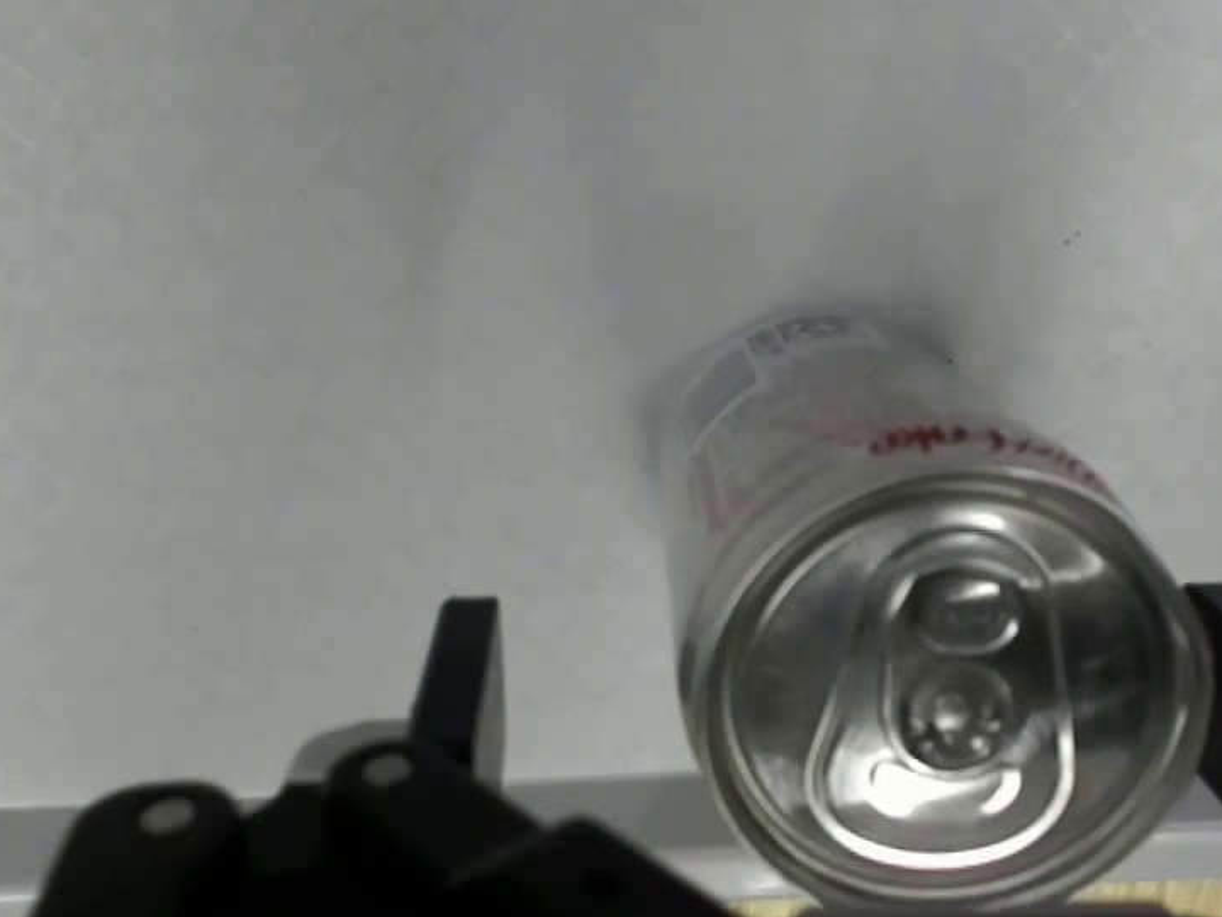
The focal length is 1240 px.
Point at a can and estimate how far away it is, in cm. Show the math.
Location: (942, 656)
Edge pixels: (677, 631), (1176, 584)
Span in the image = √((1176 - 677)² + (631 - 584)²) = 501 px
Physical span ≈ 5.2 cm
Depth = focal length · physical span / span in the image = 1240 · 5.2 / 501 = 12.9 cm
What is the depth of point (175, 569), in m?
0.239
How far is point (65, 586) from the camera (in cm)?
24.1
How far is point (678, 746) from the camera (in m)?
0.248
